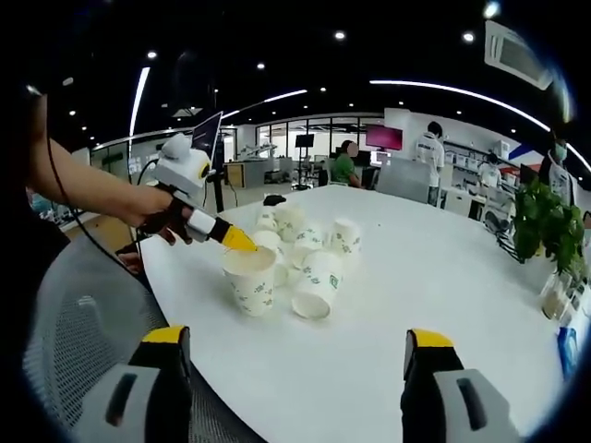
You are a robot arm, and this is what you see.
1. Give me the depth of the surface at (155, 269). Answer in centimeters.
34.7 centimeters
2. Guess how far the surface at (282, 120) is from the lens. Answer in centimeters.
511.7 centimeters
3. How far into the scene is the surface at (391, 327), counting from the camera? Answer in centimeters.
23.2 centimeters
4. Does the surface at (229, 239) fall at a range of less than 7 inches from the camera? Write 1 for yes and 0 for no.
0
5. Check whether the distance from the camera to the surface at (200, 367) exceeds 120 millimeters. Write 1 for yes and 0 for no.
1
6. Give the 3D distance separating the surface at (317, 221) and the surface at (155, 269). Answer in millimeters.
486 millimeters
